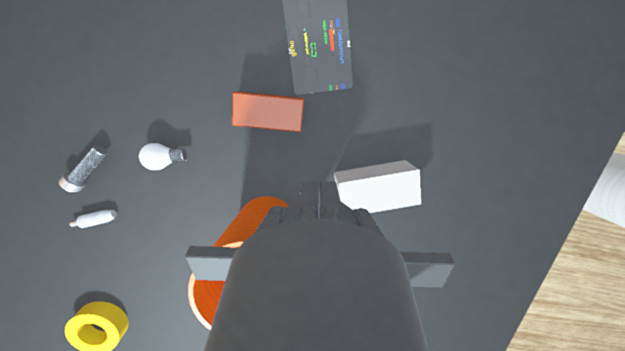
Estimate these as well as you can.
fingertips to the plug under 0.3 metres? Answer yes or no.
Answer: Yes.
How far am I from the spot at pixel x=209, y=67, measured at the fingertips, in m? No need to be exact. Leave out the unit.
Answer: 0.16
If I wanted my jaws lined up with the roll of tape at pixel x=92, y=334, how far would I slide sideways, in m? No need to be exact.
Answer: left by 0.26
